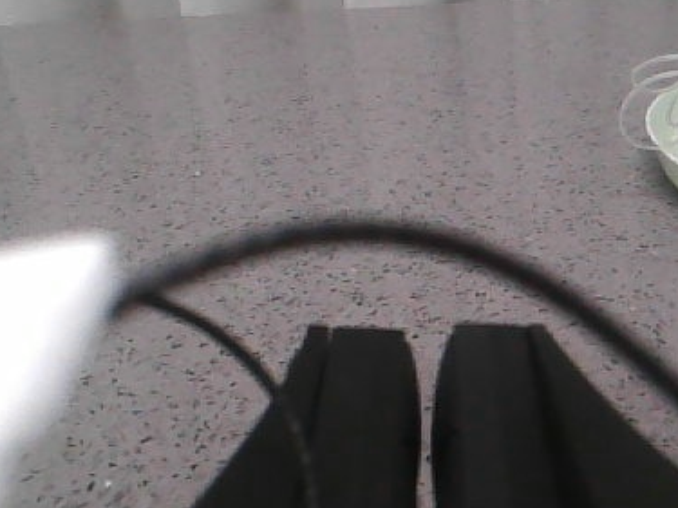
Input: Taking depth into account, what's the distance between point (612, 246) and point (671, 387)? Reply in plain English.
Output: About 3.4 inches apart.
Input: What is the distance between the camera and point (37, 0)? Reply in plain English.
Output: It's 28.6 inches away.
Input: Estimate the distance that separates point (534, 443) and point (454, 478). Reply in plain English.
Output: roughly 0.4 inches
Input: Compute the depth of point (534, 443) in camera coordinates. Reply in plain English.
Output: Depth: 3.7 inches.
